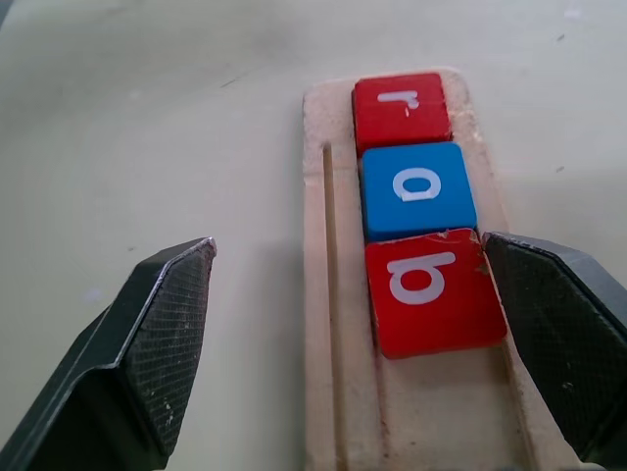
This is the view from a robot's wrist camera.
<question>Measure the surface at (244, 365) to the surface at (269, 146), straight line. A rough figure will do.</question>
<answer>My estimate is 8 cm.</answer>
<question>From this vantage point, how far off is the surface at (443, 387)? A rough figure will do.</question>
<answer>Depth: 9 cm.</answer>
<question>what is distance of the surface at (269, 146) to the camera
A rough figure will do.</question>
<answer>15 cm or so.</answer>
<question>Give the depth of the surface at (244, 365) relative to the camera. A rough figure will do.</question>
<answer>That's 11 cm.</answer>
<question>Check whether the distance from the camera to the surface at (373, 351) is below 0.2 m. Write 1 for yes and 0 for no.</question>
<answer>1</answer>
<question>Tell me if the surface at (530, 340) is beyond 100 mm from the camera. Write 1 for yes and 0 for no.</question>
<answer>0</answer>
